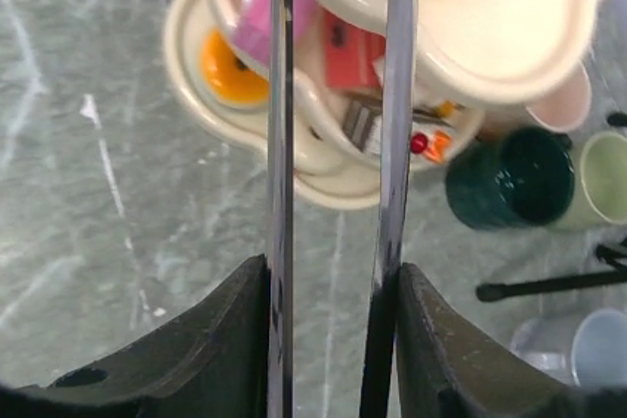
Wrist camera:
the dark green mug near [513, 182] to the light green mug near [612, 175] dist:
10 centimetres
estimated width of the dark green mug near [513, 182]:
12 centimetres
the light green mug near [612, 175] range from camera:
57 centimetres
